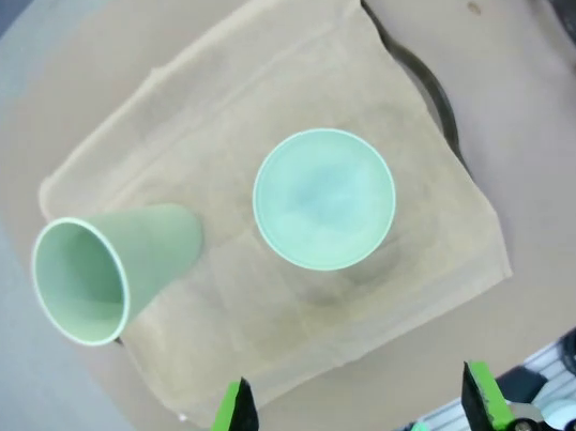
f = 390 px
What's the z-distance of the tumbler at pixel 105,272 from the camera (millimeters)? 297 millimeters
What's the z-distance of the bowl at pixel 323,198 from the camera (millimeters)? 338 millimeters
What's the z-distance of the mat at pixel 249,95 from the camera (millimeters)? 337 millimeters
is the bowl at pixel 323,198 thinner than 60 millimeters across no
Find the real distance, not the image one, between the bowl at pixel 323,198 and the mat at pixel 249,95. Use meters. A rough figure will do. 0.12 meters
